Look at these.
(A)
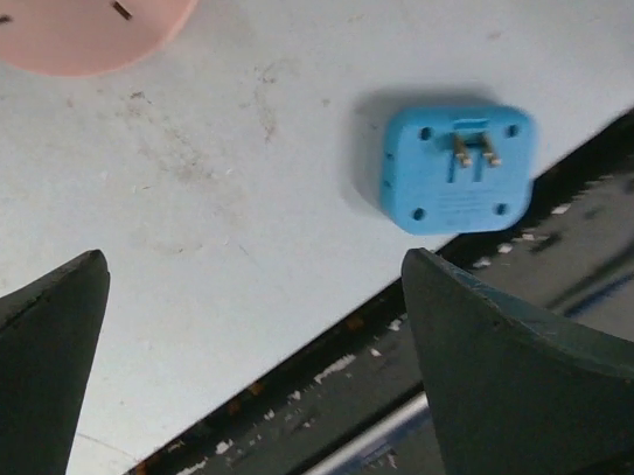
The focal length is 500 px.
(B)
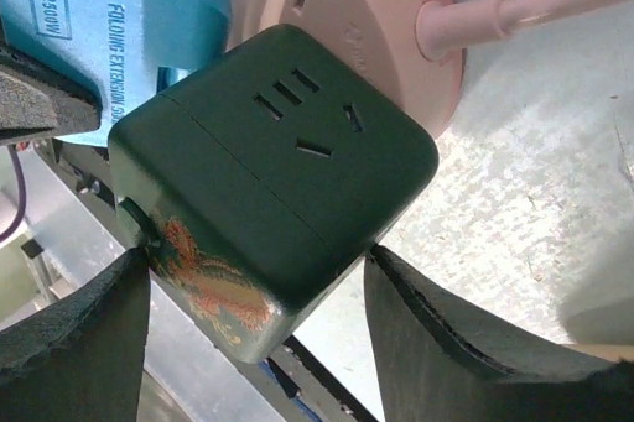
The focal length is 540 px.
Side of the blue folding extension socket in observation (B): left.
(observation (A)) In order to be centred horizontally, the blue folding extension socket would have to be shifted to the left.
